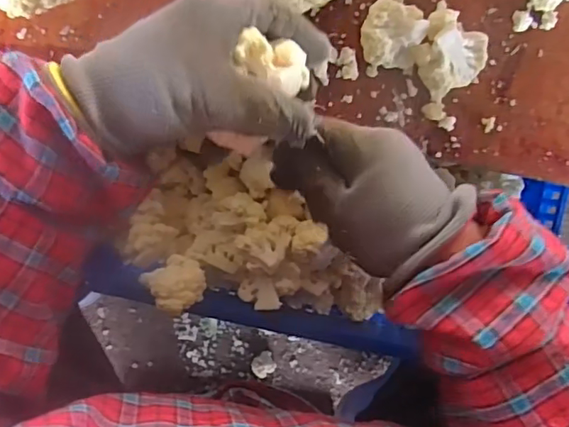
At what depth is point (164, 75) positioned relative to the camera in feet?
0.804

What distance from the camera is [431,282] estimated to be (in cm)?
26.7

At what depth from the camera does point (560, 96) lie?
0.425m

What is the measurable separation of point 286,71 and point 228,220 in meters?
0.235

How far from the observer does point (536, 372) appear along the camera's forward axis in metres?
0.269

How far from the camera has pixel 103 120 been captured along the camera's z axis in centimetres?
24.7

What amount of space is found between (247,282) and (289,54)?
0.275 m

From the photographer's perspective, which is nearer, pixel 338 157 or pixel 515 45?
pixel 338 157

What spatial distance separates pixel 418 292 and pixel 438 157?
0.185 metres

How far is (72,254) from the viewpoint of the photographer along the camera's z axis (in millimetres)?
282

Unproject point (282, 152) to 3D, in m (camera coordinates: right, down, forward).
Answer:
(-0.001, -0.035, 0.302)

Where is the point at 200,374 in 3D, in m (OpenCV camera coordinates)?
(-0.122, 0.232, 0.788)

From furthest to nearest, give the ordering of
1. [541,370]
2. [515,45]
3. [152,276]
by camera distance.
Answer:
[152,276], [515,45], [541,370]

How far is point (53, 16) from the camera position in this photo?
392 mm

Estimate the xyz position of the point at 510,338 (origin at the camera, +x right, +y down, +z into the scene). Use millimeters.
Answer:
(107, 59, 260)

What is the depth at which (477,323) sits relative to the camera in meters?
0.263

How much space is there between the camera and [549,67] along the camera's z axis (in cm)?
42.4

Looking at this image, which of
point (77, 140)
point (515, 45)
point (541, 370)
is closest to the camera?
point (77, 140)

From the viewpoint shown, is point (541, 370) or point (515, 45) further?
point (515, 45)

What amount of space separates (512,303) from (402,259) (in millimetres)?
56

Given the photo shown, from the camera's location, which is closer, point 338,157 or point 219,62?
point 219,62

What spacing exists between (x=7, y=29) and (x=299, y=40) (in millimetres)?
237

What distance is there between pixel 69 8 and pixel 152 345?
0.515 metres
